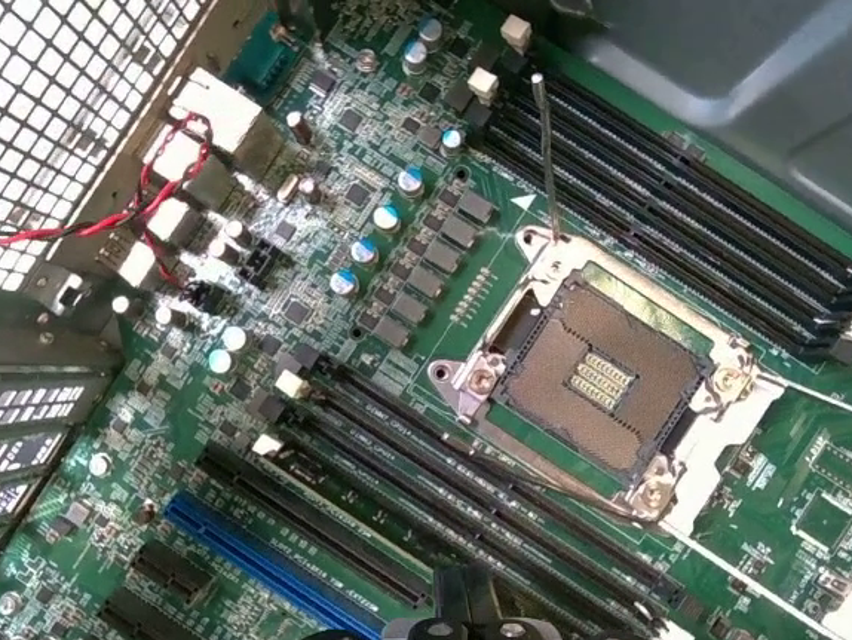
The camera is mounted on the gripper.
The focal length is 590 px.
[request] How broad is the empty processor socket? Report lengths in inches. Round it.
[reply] 2 inches.
